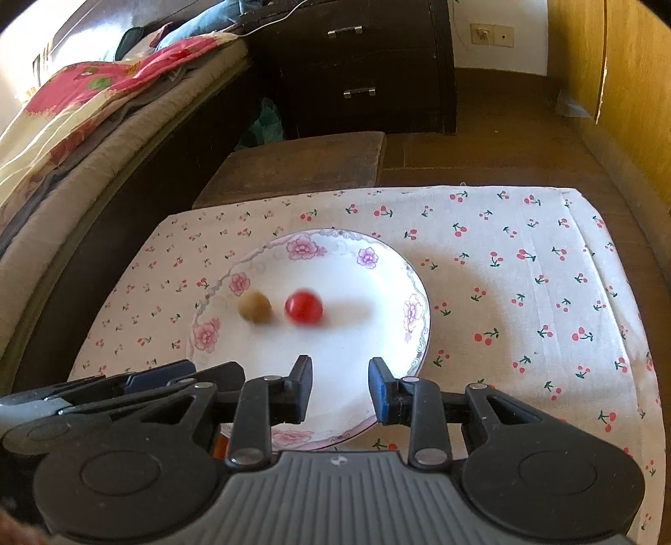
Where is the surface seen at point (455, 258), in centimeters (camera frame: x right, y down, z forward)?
(10.0, -2.8, 25.4)

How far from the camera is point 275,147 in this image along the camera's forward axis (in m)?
0.459

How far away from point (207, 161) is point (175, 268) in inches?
14.21

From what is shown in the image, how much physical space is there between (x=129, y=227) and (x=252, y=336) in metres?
0.328

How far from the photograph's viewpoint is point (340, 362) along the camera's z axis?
218 millimetres

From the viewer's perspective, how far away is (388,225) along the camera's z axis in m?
0.295

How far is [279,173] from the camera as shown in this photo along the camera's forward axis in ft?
1.331

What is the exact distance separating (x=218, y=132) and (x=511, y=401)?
2.398 ft

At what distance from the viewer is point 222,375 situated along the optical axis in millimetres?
166

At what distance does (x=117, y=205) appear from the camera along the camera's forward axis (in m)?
0.374

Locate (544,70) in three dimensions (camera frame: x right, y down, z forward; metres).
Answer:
(0.811, -0.871, 0.792)

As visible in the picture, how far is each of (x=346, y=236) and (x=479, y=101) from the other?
1109 mm

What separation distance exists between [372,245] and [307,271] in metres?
0.062

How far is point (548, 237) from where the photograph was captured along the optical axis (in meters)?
0.239

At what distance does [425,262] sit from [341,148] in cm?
24.4

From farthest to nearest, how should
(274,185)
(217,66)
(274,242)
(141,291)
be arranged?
(217,66) > (274,185) > (141,291) > (274,242)

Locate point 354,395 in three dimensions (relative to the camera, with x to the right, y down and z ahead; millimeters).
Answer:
(10, 68, 197)

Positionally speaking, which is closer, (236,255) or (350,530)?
(350,530)

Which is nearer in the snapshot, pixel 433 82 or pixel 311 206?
pixel 311 206

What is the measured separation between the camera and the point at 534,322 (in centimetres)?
20.1

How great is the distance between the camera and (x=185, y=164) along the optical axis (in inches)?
20.43

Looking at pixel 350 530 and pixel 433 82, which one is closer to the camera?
pixel 350 530

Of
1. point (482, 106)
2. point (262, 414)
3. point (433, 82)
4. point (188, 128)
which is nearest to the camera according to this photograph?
point (262, 414)
